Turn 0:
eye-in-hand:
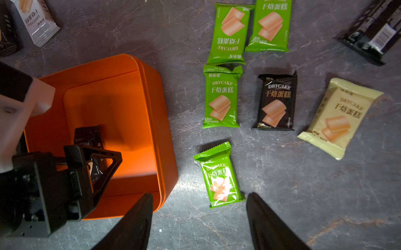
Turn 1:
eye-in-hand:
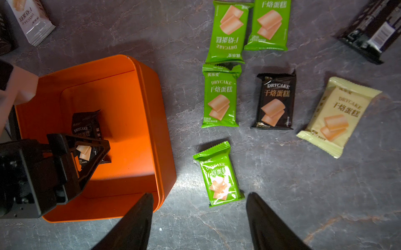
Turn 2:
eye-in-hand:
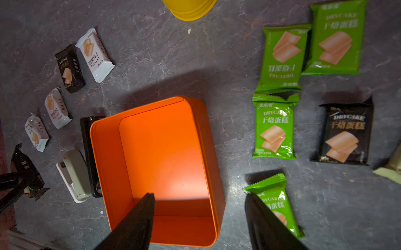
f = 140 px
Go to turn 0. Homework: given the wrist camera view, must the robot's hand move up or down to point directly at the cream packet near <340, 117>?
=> up
